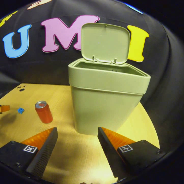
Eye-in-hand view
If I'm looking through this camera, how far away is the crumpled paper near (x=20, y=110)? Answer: 33.2 cm
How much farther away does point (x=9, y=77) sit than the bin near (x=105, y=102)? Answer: 31.7 cm
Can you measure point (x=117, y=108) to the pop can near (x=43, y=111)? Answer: 27.1 cm
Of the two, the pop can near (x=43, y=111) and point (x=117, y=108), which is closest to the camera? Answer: point (x=117, y=108)
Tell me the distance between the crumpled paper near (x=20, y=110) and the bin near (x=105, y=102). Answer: 47.3 cm
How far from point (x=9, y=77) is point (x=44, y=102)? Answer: 70.5 cm
